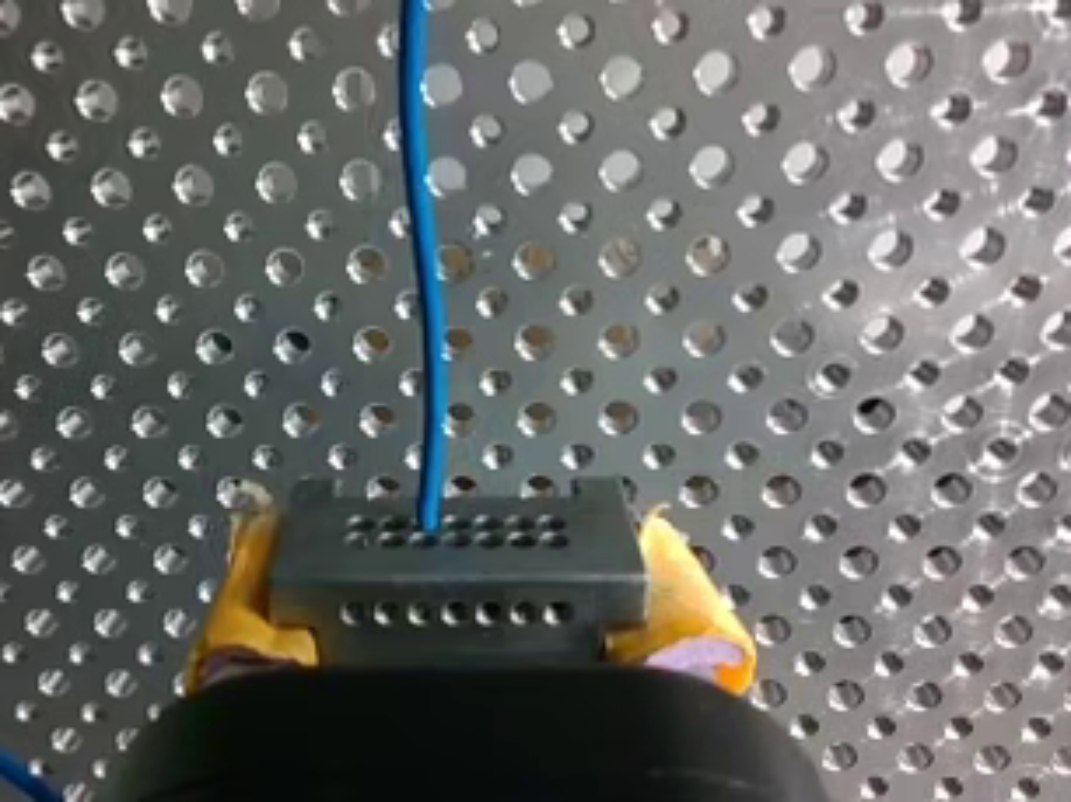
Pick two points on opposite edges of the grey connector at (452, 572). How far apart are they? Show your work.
Actual size ≈ 4.3 cm
Endpoints: (271, 572), (642, 572)
Apparent size = 642 − 271 = 371 px
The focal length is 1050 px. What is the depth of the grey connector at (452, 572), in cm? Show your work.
Depth = focal length × actual size / apparent size = 1050 × 4.3 / 371 = 12.2 cm
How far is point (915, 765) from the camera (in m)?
0.291
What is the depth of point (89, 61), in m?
0.242
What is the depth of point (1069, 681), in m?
0.276
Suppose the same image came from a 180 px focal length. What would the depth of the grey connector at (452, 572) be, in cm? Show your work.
Depth = focal length × actual size / apparent size = 180 × 4.3 / 371 = 2.1 cm
